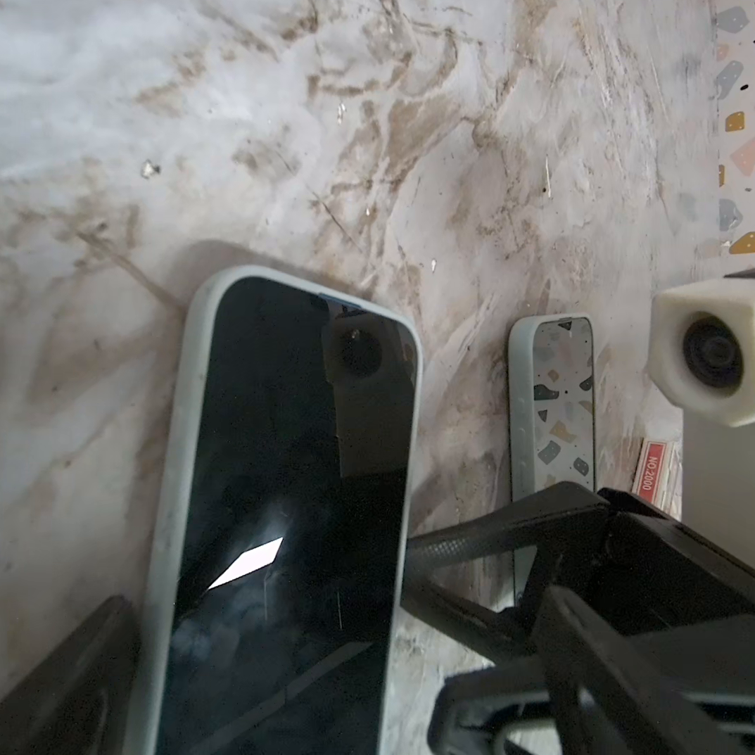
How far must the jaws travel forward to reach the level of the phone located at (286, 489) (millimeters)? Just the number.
23
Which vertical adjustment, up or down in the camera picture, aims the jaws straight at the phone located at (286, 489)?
up
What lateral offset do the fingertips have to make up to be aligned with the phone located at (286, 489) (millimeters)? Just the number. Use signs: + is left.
12
